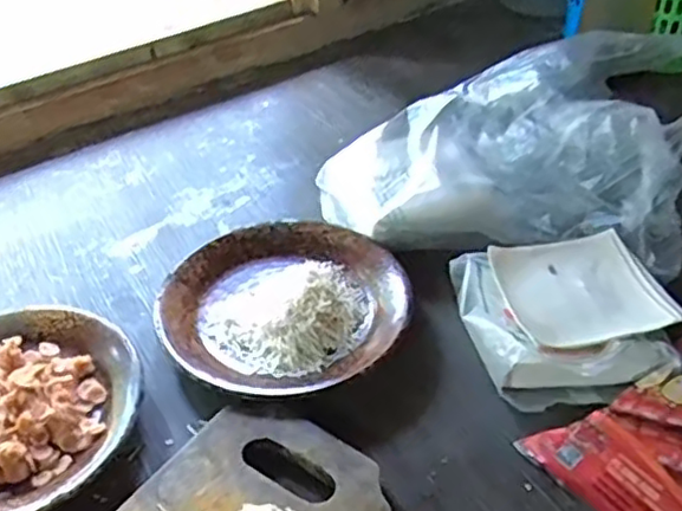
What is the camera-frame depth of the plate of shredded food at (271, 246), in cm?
56.3
